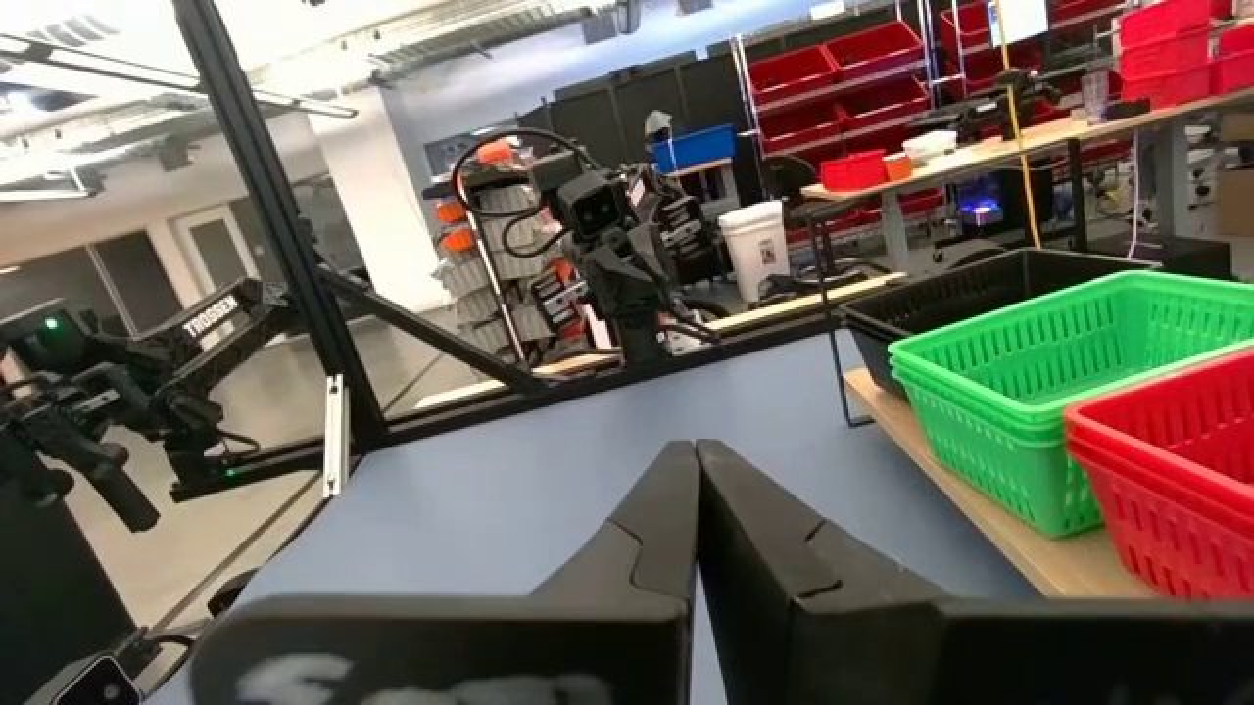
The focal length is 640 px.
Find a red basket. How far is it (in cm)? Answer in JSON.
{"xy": [855, 173], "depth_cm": 244.6}
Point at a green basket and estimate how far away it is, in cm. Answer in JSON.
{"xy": [1143, 314], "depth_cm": 39.6}
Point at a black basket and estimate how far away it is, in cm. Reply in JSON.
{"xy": [1021, 275], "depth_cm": 51.1}
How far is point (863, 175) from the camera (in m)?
2.426
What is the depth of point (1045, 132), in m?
2.443
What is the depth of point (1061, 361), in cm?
41.4
